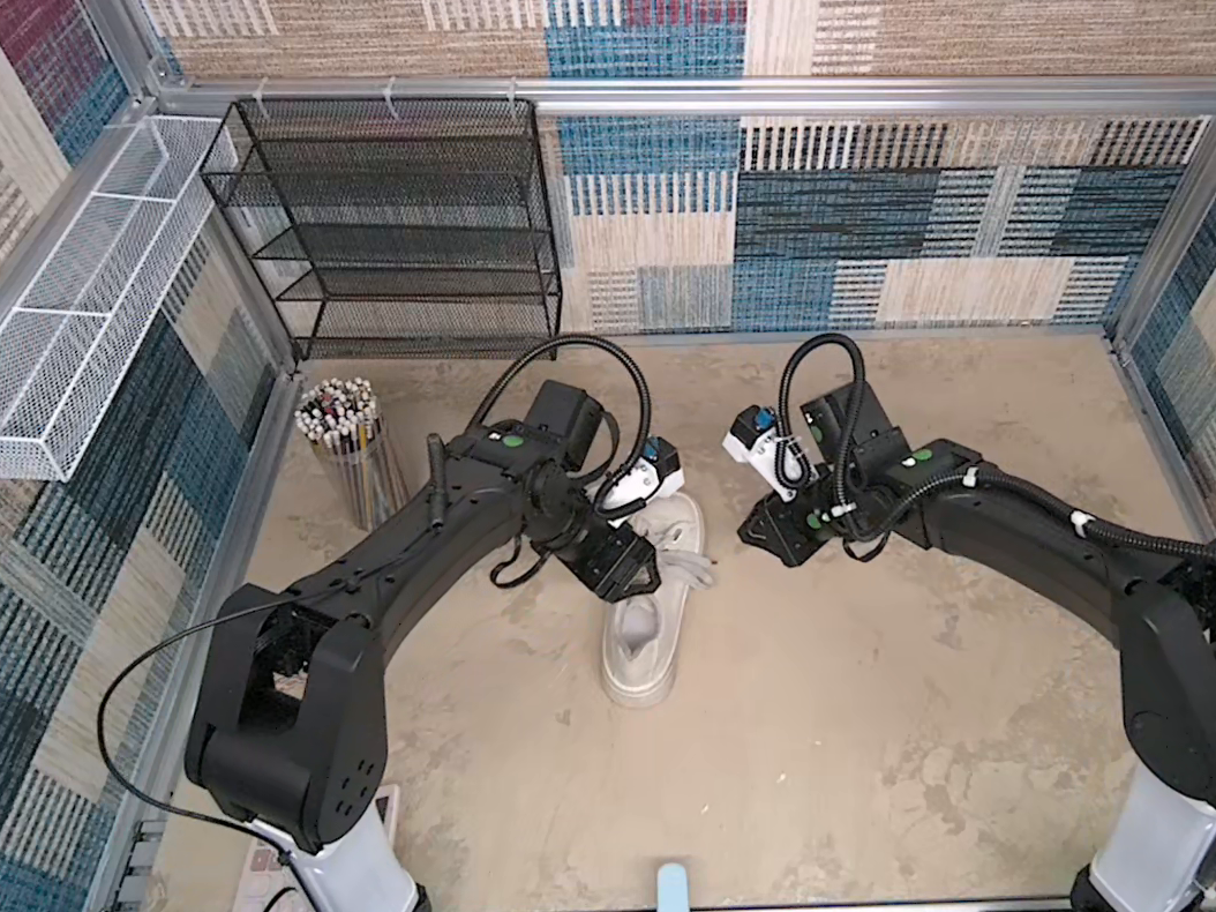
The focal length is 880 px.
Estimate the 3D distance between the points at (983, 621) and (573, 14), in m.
0.779
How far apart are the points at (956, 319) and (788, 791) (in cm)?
72.2
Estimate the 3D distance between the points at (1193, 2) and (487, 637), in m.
1.000
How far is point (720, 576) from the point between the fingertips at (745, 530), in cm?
10.1
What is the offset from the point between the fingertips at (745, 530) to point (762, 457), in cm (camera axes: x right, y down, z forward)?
0.9, -7.8, -7.4
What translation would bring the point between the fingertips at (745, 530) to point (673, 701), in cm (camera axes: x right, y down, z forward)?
-7.5, 17.6, -0.4
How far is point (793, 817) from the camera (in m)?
0.835
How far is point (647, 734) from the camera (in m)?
0.886
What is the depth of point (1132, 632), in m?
0.494
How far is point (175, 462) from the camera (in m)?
1.003
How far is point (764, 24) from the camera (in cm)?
92.2
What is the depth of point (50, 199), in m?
0.808
